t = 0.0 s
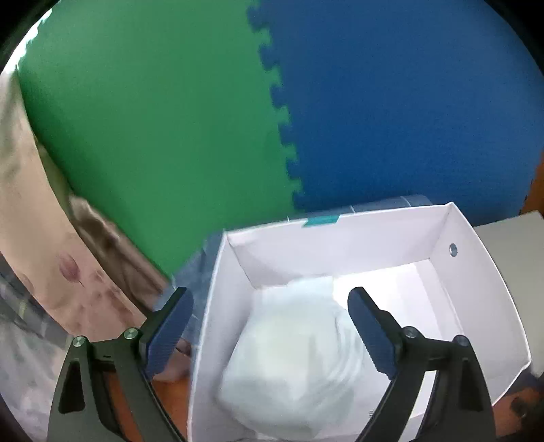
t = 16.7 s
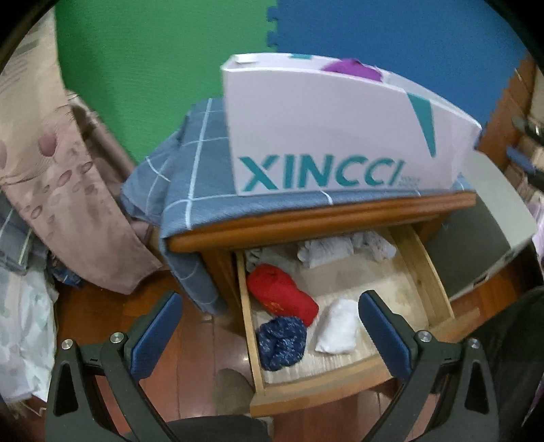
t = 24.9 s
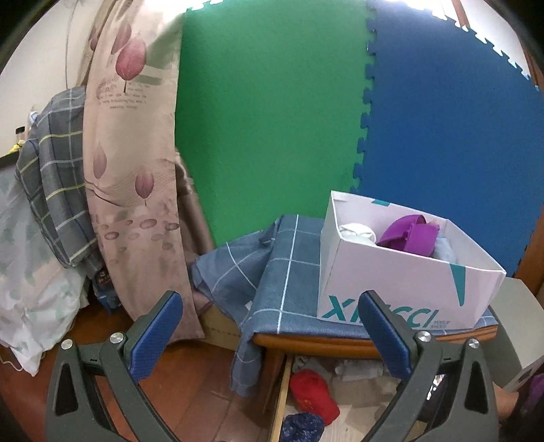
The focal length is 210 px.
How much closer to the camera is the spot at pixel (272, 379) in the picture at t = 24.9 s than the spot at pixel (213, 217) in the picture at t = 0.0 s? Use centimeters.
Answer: 16.7 centimeters.
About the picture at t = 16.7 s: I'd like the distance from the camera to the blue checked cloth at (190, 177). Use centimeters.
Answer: Approximately 21.2 centimeters.
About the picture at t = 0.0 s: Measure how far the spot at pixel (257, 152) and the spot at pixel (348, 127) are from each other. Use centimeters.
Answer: Approximately 18.5 centimeters.
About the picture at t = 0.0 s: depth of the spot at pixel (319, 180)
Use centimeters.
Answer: Approximately 42.7 centimeters.
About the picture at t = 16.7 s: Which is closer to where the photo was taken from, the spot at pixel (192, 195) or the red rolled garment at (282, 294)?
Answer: The spot at pixel (192, 195).
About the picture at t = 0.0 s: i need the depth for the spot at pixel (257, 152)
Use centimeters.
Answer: Approximately 39.5 centimeters.
